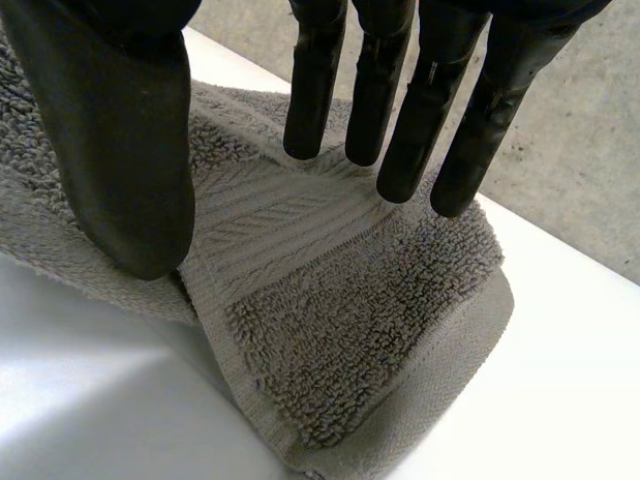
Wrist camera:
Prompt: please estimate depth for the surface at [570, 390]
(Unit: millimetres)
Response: roughly 320 millimetres

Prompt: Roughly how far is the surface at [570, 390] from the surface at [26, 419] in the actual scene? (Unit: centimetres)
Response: roughly 35.7 centimetres

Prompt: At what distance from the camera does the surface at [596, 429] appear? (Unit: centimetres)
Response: roughly 29.8 centimetres

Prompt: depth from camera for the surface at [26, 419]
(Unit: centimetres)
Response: roughly 17.1 centimetres

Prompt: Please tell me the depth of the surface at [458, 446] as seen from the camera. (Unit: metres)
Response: roughly 0.243 metres

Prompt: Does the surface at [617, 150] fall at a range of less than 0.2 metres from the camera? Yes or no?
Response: no

